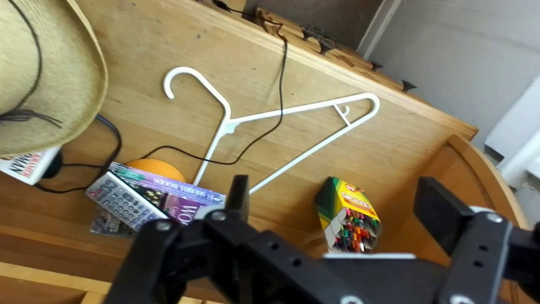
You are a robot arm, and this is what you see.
Looking at this photo, what's the depth of point <519, 104>? (Unit: cm) Number only. 51.3
Find the distance between point <5, 199> and the camera. (Unit: cm) Number only. 51.4
Give me the depth of point <473, 118>. (Unit: cm) Number only. 58.9
What's the camera depth reading for point <272, 150>? (Unit: cm) Number only. 51.1
Tell me the distance from the viewpoint to point <79, 265>. (Unit: cm) Number only. 55.2
